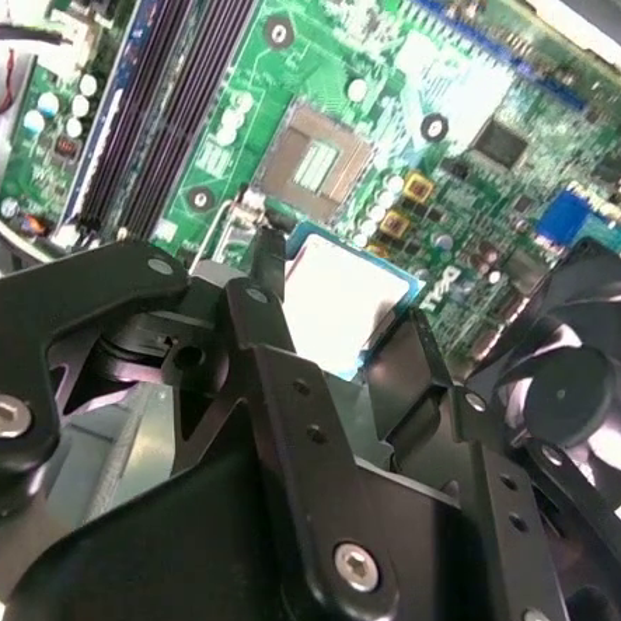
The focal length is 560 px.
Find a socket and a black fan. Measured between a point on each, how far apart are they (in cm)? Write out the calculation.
Socket: pixel (318, 156), depth: about 23.7 cm
Black fan: pixel (604, 379), depth: about 17.4 cm
Gap across the image: about 12.6 cm
Depth gap = 23.7 - 17.4 = 6.3 cm
Total distance = sqrt(gap across the image^2 + depth gap^2) = sqrt(12.6^2 + 6.3^2) = 14.1 cm
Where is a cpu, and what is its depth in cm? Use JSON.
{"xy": [341, 296], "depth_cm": 14.8}
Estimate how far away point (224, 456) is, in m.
0.079
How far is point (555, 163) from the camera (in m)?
0.244
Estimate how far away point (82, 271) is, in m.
0.095
